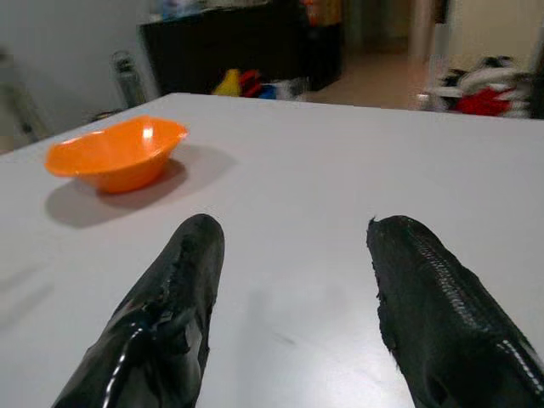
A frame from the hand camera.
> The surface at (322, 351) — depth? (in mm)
210
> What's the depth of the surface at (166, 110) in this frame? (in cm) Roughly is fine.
80
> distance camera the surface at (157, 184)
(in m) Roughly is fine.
0.44
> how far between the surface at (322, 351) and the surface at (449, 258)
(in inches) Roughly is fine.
6
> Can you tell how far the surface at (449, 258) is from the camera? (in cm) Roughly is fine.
7
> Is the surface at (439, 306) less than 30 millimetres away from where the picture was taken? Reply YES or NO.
NO.
